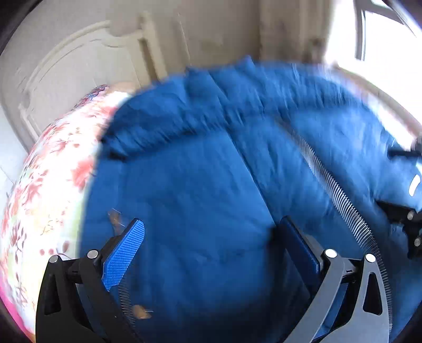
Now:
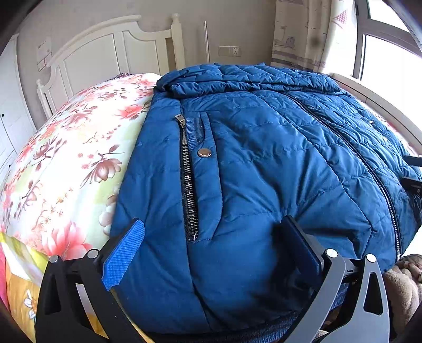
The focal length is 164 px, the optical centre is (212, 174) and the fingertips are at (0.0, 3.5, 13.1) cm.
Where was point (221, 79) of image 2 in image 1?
[176, 115]
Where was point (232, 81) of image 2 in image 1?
[193, 114]
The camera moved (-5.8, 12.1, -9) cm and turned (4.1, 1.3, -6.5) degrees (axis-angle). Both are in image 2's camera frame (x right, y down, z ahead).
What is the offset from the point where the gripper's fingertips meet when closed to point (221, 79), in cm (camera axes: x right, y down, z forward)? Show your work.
Same point in image 1: (176, 115)
Lens distortion: too large to triangulate
Estimated depth ≈ 27.9 cm
Right of the camera ≈ 1.7 cm
Down from the camera ≈ -18.5 cm
Offset = (right, down, depth) − fingertips = (1.7, -18.5, 27.9) − (0.0, 3.5, 13.1) = (1.7, -22.0, 14.8) cm
Between the fingers? no
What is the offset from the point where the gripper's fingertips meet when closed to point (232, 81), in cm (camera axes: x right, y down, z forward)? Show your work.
Same point in image 1: (193, 114)
Lens distortion: too large to triangulate
Estimated depth ≈ 28.1 cm
Right of the camera ≈ 3.9 cm
Down from the camera ≈ -18.4 cm
Offset = (right, down, depth) − fingertips = (3.9, -18.4, 28.1) − (0.0, 3.5, 13.1) = (3.9, -21.9, 15.0) cm
Between the fingers? no
